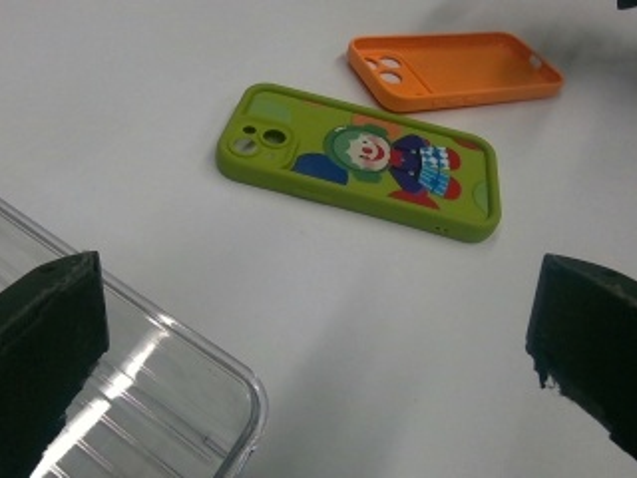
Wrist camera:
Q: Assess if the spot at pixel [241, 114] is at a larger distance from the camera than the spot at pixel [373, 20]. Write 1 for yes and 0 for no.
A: 0
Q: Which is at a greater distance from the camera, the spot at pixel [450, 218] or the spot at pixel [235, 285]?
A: The spot at pixel [450, 218] is deeper.
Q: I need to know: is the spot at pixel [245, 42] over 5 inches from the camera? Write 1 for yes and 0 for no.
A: 1
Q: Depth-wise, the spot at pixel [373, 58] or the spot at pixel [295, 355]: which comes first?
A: That's the spot at pixel [295, 355].
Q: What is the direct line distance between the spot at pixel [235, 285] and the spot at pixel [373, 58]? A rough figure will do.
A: The distance is about 8 inches.
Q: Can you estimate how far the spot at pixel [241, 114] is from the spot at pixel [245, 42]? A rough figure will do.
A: Straight line: 4 inches.
